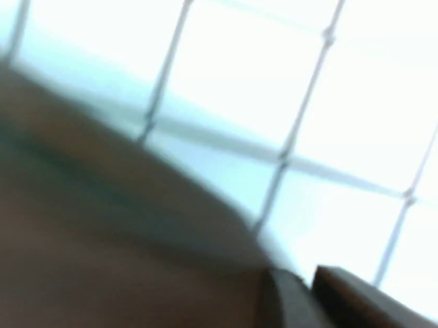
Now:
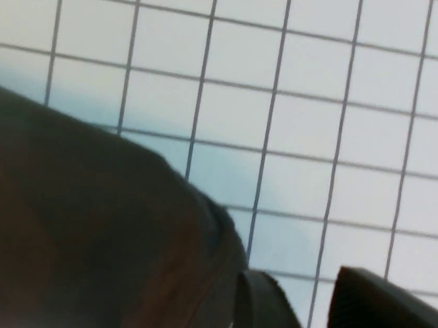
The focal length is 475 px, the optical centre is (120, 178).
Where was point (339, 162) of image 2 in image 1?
out of view
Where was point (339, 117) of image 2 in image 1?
out of view
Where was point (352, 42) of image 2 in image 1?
out of view
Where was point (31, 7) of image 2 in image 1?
out of view
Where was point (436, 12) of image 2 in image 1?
out of view
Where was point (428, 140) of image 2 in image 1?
out of view
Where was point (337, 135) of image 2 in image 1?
out of view
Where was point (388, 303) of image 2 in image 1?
on the gripper
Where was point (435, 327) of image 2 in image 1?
on the gripper
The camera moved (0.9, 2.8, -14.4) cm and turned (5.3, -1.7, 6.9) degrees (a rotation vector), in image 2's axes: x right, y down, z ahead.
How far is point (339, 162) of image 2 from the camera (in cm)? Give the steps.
In image 1: out of view, so can't triangulate
Estimated depth ≈ 30.3 cm
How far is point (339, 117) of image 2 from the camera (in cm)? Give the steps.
In image 1: out of view, so can't triangulate
Estimated depth ≈ 30.2 cm
